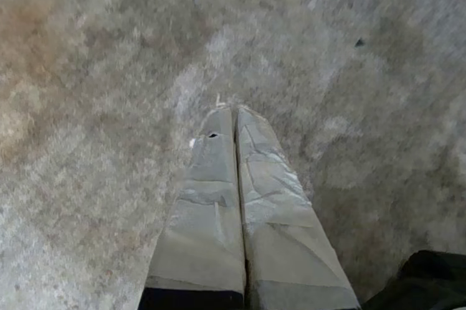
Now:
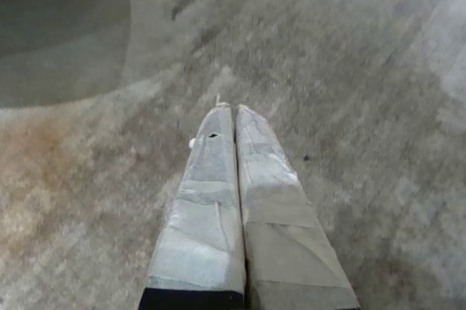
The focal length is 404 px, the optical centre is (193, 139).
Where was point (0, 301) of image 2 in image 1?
[0, 211]
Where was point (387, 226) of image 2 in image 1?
[448, 132]
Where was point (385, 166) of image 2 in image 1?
[462, 54]
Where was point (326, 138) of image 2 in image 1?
[389, 15]
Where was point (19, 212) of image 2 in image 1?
[5, 113]
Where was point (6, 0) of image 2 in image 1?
out of view
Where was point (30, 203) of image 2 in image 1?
[17, 102]
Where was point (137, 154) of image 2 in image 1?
[142, 38]
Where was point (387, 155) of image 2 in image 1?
out of view
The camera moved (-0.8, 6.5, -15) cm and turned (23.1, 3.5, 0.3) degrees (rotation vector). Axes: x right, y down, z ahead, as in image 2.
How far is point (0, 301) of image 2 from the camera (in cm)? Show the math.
Same point in image 1: (0, 211)
Lens distortion: small
Corrected for the turn = (0, 211) rotated by (-23.1, -3.5, -0.3) degrees = (-69, 412)
Shift in y = 412 - 301 = 111 px
Pixels from centre = 412 - 139 = 273 px
Depth = (focal length * move down - pixels from centre * move ahead) / shift = (404 * 6.5 - 273 * (-15)) / 111 = (2626 - (-4095)) / 111 = 6721 / 111 = 60.5 cm
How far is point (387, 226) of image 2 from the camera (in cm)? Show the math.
Same point in image 1: (448, 132)
Lens distortion: small
Corrected for the turn = (448, 132) rotated by (-23.1, -3.5, -0.3) degrees = (433, 299)
Shift in y = 299 - 226 = 73 px
Pixels from centre = 299 - 139 = 160 px
Depth = (focal length * move down - pixels from centre * move ahead) / shift = (404 * 6.5 - 160 * (-15)) / 73 = (2626 - (-2400)) / 73 = 5026 / 73 = 68.8 cm
